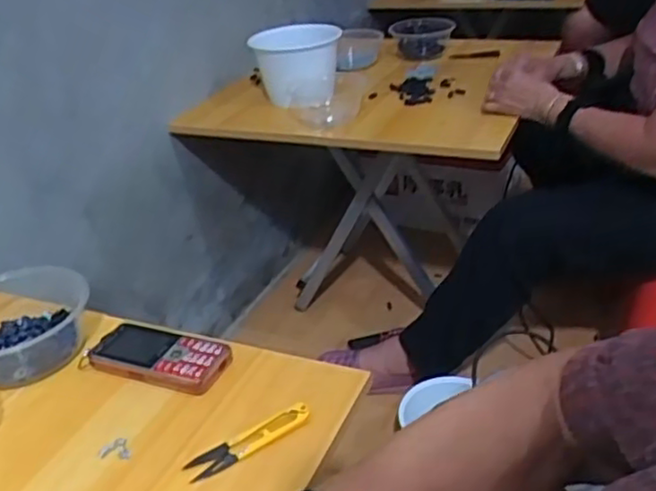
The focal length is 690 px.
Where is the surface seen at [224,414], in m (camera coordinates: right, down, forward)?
(-0.086, 0.141, 0.574)

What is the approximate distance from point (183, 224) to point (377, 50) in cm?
55.9

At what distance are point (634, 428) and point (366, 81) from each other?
1.028 metres

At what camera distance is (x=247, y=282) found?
1.619 metres

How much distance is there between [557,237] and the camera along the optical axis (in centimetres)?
102.9

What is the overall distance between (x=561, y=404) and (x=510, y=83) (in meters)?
0.804

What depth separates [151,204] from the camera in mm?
1280

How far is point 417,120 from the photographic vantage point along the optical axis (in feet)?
3.725

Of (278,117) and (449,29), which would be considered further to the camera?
(449,29)

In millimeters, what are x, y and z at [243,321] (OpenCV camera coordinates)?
(-190, 170, 1540)

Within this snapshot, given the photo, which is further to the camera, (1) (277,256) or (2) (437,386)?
(1) (277,256)

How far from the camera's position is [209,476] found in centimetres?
52.2

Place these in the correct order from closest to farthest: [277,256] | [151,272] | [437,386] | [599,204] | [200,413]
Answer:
[200,413]
[599,204]
[437,386]
[151,272]
[277,256]

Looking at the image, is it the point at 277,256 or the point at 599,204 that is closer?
the point at 599,204

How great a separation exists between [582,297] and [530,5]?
2.952 feet

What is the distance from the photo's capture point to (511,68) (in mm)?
1133

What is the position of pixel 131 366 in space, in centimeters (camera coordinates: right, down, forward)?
(-18.0, 11.1, 62.7)

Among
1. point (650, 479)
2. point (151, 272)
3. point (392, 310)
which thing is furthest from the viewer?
point (392, 310)

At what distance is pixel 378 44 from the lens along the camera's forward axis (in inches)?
58.70

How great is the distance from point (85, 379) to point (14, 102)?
1.690ft

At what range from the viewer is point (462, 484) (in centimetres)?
37.7

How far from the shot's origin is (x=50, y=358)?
0.648 metres

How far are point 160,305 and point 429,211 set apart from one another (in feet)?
2.473
